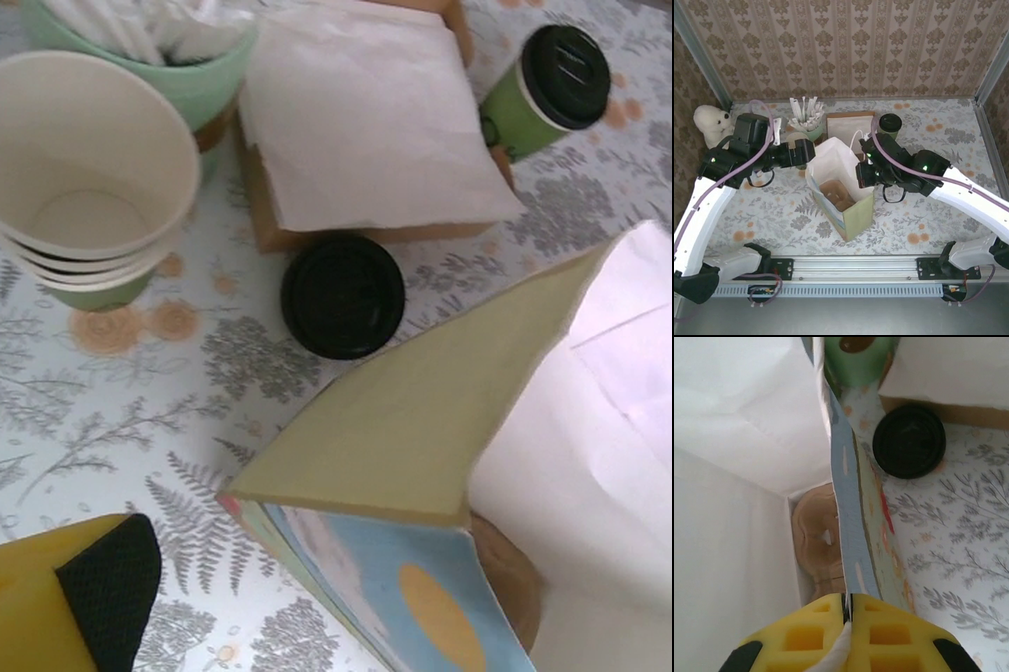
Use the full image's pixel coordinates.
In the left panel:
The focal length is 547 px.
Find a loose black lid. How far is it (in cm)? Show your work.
Location: (341, 294)
Edge pixels: (314, 353), (370, 241)
Size in pixels = √((370 − 314)² + (353 − 241)²) = 125 px
Physical size ≈ 9.3 cm
Depth = focal length × physical size / size in pixels = 547 × 9.3 / 125 = 40.7 cm
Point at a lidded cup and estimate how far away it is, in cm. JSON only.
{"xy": [548, 90], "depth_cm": 41.9}
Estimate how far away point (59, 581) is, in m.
0.071
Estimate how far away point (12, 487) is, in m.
0.312
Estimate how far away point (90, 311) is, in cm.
34.0
